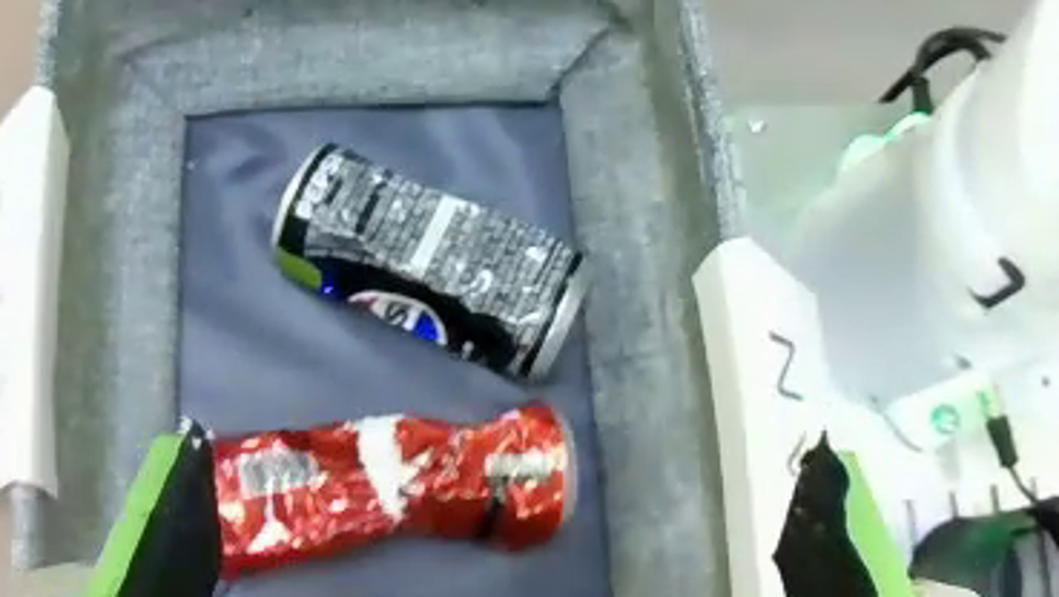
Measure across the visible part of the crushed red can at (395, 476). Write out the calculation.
Physical size ≈ 3.8 cm
Edges: (390, 418), (401, 532)
Apparent size = √((401 - 390)² + (532 - 418)²) = 115 px
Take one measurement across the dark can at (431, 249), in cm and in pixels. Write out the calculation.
Physical size ≈ 5.1 cm
Edges: (400, 327), (453, 197)
Apparent size = √((453 - 400)² + (327 - 197)²) = 140 px
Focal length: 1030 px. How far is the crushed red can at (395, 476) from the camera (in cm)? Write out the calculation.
Distance from the camera = focal length × physical size / apparent size = 1030 × 3.8 / 115 = 34.0 cm
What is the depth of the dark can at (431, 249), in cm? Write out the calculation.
Distance from the camera = focal length × physical size / apparent size = 1030 × 5.1 / 140 = 37.5 cm
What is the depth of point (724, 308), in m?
0.313
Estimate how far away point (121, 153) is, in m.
0.382
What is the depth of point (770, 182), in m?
0.578
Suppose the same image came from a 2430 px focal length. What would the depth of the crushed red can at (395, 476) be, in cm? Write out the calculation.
Distance from the camera = focal length × physical size / apparent size = 2430 × 3.8 / 115 = 80.3 cm
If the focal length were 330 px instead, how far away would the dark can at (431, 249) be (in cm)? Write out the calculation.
Distance from the camera = focal length × physical size / apparent size = 330 × 5.1 / 140 = 12.0 cm
